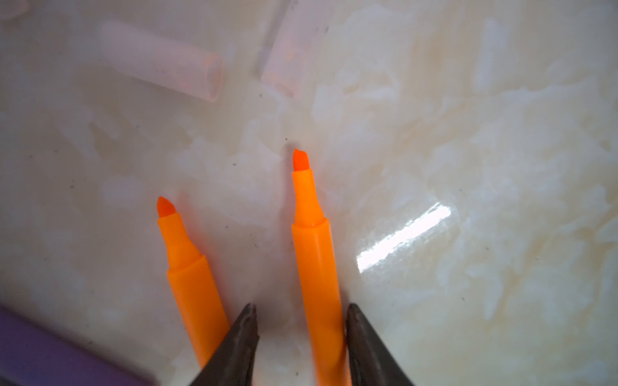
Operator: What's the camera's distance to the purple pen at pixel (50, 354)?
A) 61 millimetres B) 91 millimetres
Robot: B
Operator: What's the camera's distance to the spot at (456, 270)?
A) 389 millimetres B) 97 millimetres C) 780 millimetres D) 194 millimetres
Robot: B
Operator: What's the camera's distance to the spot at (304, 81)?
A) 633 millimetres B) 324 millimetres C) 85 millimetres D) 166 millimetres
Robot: C
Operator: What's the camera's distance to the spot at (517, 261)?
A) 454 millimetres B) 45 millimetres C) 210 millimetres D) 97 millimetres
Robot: D
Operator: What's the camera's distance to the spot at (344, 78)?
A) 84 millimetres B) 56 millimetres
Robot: A
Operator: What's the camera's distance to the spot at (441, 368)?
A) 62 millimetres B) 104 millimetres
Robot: B
